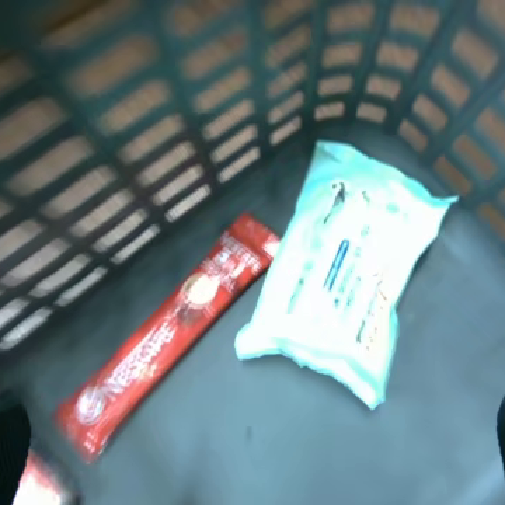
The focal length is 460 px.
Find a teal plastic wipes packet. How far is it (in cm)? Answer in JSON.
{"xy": [366, 222], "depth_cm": 25.4}
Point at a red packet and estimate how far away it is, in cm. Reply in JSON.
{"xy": [98, 407], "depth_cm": 25.0}
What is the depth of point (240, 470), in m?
0.250
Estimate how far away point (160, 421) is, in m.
0.255
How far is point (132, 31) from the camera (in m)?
0.146
